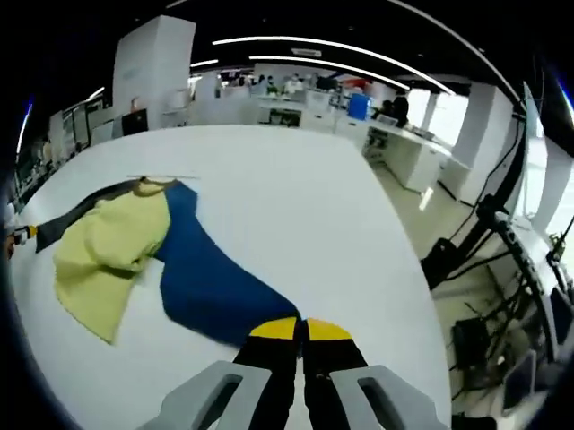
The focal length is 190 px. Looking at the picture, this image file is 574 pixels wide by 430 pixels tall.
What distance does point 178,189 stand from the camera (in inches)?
13.18

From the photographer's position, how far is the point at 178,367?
0.404ft

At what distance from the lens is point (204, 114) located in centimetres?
86.6

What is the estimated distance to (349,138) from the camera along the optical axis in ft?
6.609

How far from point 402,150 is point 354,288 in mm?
2986

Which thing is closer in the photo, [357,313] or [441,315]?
[357,313]

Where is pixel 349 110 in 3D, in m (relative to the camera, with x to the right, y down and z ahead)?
(0.666, -1.509, 2.010)

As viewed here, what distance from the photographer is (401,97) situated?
114.23 inches

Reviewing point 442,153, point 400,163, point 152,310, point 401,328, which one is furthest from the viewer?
point 400,163

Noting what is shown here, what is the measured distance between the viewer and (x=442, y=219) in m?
1.989

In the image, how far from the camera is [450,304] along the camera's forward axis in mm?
1079

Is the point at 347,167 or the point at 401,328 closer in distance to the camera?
the point at 401,328

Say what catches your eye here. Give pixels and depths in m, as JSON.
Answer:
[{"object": "blue sleeve", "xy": [209, 282], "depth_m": 0.186}, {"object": "thin pale strip", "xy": [163, 177], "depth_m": 0.379}]

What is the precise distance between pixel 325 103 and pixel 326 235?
214.3cm

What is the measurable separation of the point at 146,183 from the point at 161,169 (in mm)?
86

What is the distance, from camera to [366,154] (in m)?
3.265

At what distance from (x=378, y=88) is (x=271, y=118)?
3.299 metres

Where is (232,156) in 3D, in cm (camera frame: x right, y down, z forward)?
(-18.5, -21.2, 50.0)
